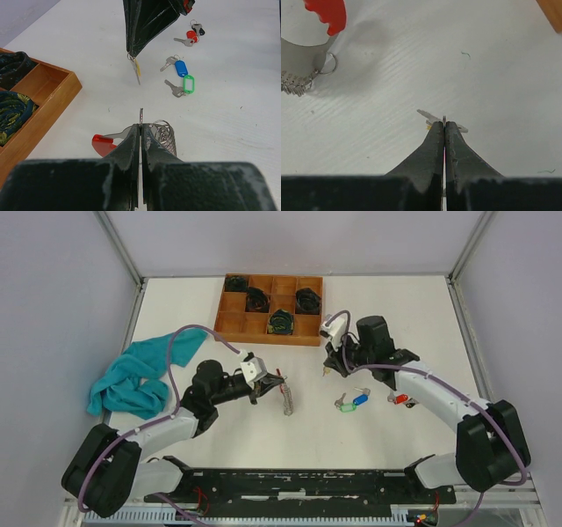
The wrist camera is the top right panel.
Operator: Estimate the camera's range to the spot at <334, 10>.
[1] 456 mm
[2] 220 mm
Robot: [2]
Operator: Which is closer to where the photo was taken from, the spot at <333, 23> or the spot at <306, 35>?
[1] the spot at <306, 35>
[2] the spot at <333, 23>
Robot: [2]
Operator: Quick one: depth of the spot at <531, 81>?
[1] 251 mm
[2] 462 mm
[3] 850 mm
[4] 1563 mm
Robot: [1]
